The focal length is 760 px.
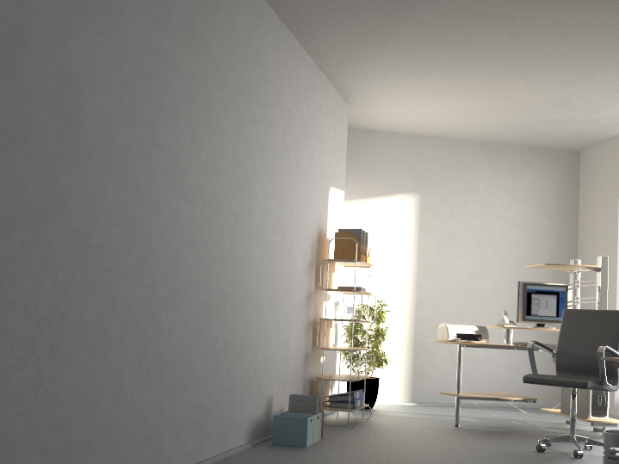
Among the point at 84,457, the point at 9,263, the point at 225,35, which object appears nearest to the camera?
the point at 9,263

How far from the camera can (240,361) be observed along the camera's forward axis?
4879 mm

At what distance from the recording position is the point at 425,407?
798 cm

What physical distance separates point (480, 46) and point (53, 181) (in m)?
3.85

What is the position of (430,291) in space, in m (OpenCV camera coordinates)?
(1.34, 0.66, 8.40)

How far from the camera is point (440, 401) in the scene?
8.29m

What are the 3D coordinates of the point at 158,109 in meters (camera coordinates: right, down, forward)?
(-0.73, -0.60, 3.78)

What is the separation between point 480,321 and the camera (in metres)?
8.48

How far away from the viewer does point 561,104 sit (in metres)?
7.15

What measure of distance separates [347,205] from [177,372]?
457cm

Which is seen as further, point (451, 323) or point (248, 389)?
point (451, 323)

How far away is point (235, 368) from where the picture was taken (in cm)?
479

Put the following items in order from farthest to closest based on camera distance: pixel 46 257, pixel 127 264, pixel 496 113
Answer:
pixel 496 113 → pixel 127 264 → pixel 46 257

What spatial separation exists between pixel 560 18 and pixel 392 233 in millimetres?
3579

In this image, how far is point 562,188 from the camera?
29.0ft

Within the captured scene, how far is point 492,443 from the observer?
5637 millimetres

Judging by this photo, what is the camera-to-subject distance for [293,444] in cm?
516

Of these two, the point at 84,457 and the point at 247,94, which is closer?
the point at 84,457

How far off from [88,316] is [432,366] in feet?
18.7

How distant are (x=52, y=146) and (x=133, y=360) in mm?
1115

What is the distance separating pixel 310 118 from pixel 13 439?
4089mm

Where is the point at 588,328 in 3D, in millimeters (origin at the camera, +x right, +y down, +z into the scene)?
(2113, 730, 5698)

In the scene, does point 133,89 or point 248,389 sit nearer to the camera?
point 133,89
